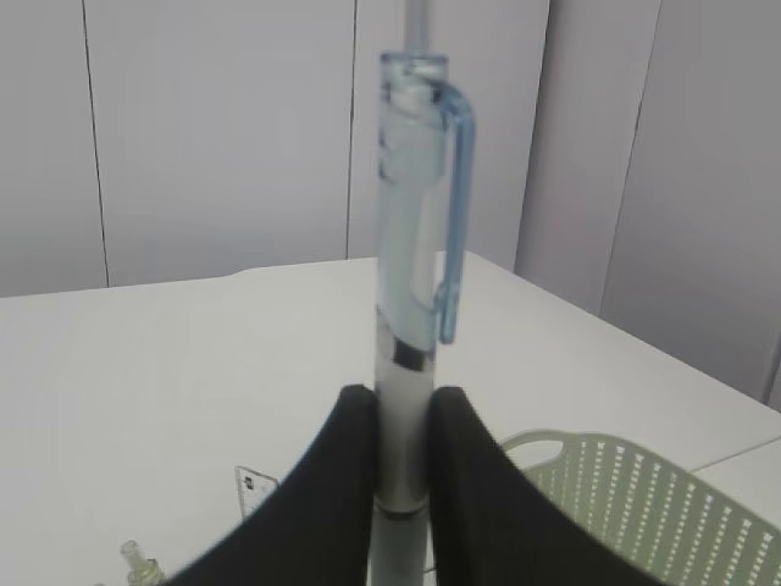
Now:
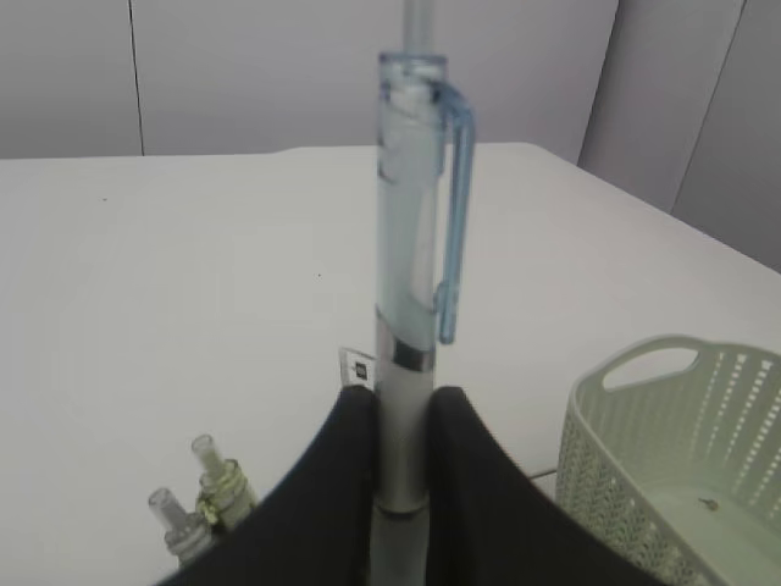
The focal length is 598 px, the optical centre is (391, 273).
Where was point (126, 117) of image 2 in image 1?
[91, 253]
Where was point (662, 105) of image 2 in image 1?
[580, 210]
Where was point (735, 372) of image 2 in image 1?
[598, 458]
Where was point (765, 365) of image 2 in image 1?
[619, 450]
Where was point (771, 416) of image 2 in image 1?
[631, 493]
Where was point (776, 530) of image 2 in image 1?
out of view
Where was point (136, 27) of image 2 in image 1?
[101, 175]
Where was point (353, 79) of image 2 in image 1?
[300, 205]
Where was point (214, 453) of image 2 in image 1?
[137, 555]
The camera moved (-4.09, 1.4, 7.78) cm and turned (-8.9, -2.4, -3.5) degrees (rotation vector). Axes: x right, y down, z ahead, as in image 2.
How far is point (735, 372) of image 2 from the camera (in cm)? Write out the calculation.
In image 1: (598, 458)
Lens distortion: small
Without the rotation = (598, 458) rotated by (8.9, 2.4, 3.5) degrees = (610, 375)
Shift in x = 610 − 735 = -125 px
Pixels from centre = 610 − 391 = 219 px
Depth = (focal length × move right − pixels from centre × move ahead) ÷ shift = (598 × (-4.09) − 219 × 7.78) ÷ (-125) = (-2445.82 − 1703.82) ÷ (-125) = -4149.64 ÷ (-125) = 33.2 cm
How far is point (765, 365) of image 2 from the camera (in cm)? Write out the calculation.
In image 1: (619, 450)
Lens distortion: small
Without the rotation = (619, 450) rotated by (8.9, 2.4, 3.5) degrees = (631, 369)
Shift in x = 631 − 765 = -134 px
Pixels from centre = 631 − 391 = 240 px
Depth = (focal length × move right − pixels from centre × move ahead) ÷ shift = (598 × (-4.09) − 240 × 7.78) ÷ (-134) = (-2445.82 − 1867.2) ÷ (-134) = -4313.02 ÷ (-134) = 32.2 cm
